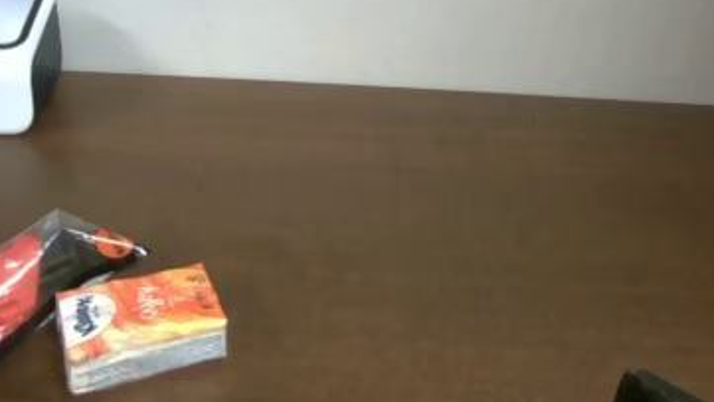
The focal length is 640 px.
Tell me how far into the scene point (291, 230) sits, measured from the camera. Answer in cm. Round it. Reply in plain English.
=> Point (291, 230) lies at roughly 42 centimeters from the camera.
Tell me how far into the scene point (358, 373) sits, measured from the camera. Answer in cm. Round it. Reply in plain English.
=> Point (358, 373) lies at roughly 32 centimeters from the camera.
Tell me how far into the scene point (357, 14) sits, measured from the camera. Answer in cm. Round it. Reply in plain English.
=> Point (357, 14) lies at roughly 60 centimeters from the camera.
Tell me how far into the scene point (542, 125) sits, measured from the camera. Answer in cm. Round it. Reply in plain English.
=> Point (542, 125) lies at roughly 59 centimeters from the camera.
